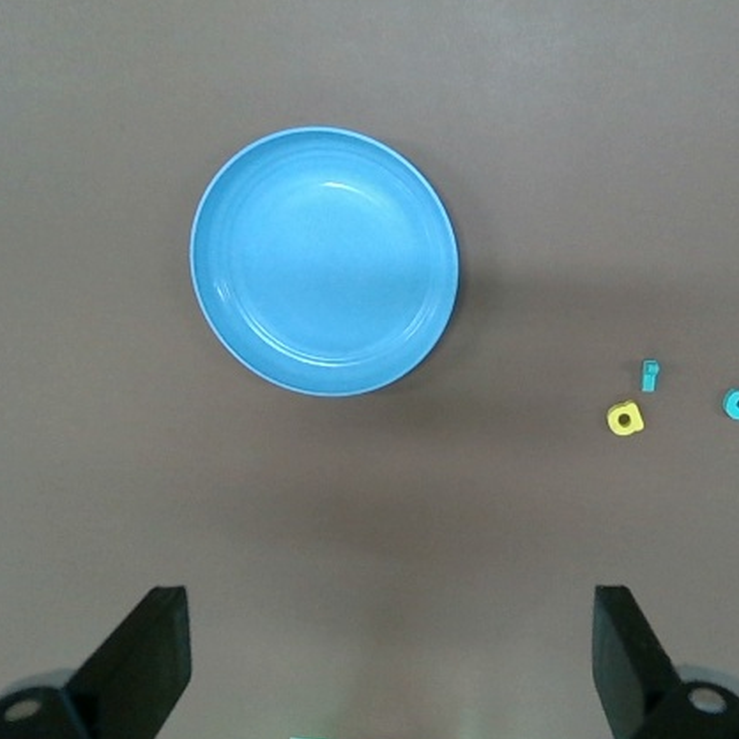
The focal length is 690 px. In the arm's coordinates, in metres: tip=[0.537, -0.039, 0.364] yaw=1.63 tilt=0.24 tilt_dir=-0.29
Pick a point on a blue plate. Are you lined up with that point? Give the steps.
Blue plate: pixel (324, 262)
Where the gripper would land: (463, 270)
Offset right in the image ≈ -0.105 m
Offset up in the image ≈ 0.007 m
Image right, in the arm's axes = (cos(yaw), sin(yaw)) = (cos(1.63), sin(1.63)) = (-0.059, 0.998)
Image up, in the arm's axes = (-sin(yaw), cos(yaw)) = (-0.998, -0.059)
Move = offset right × image right + offset up × image up = -0.105 × (-0.059, 0.998) + 0.007 × (-0.998, -0.059) = (-0.001, -0.105) m
New position = tip + move = (0.537, -0.039) + (-0.001, -0.105) = (0.536, -0.144) m
Length of the move = √((-0.001)² + (-0.105)²) = 0.105 m
Lined up (within 0.02 m)? 0.105 ≥ 0.02, so no
